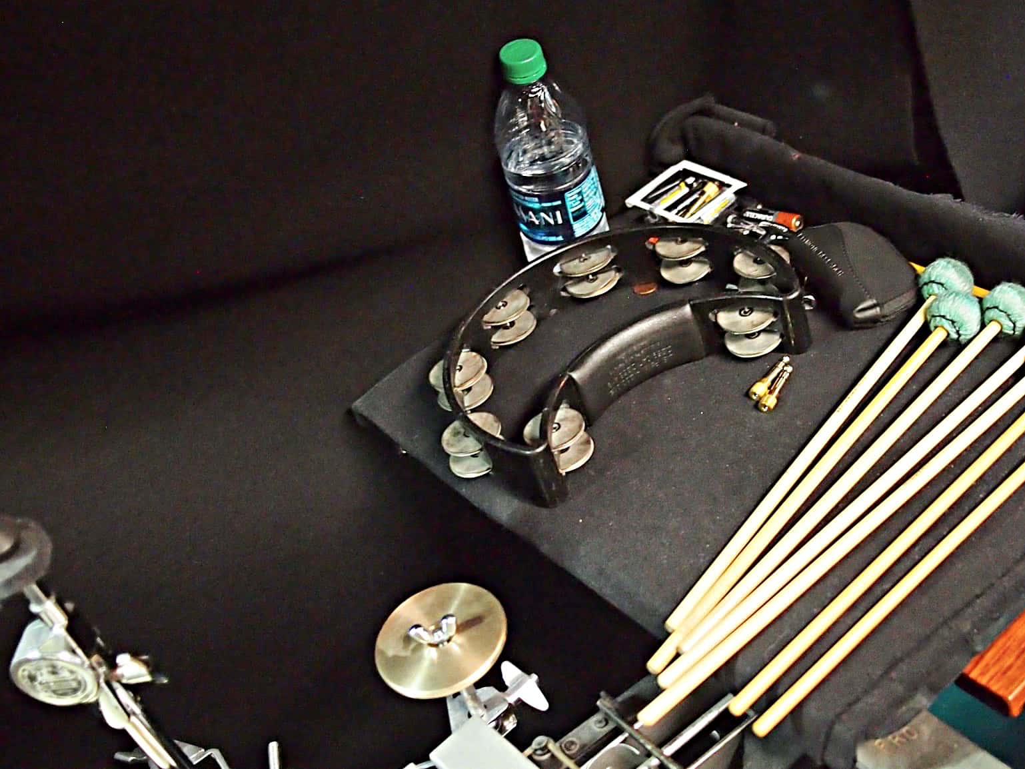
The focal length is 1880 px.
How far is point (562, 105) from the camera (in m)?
1.475
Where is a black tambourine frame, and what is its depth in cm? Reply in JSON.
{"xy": [622, 344], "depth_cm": 133.5}
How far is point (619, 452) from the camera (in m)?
1.311
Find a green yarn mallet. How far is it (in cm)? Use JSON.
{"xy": [819, 472], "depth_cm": 125.2}
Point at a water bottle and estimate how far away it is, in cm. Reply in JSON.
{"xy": [545, 156], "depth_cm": 146.9}
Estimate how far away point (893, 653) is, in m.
1.163
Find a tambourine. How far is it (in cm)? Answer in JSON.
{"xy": [621, 360], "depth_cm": 133.7}
